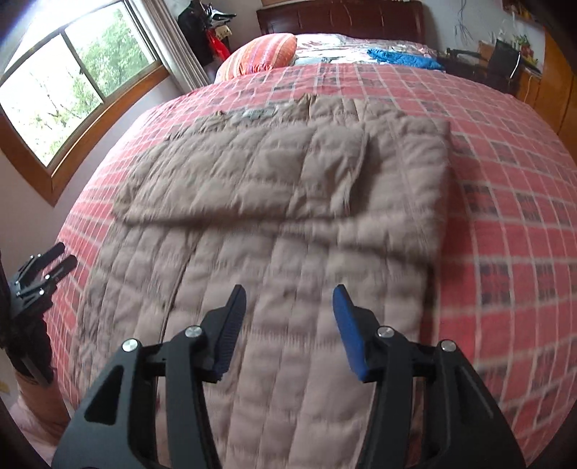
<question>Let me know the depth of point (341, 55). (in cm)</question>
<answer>128.7cm</answer>
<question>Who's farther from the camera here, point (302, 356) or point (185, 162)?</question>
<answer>Point (185, 162)</answer>
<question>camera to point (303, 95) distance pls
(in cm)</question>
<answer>38.4cm</answer>
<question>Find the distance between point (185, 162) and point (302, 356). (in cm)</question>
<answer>31.7cm</answer>
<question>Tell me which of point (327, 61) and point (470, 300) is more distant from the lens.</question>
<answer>Point (327, 61)</answer>
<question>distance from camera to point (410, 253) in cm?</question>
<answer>17.7cm</answer>
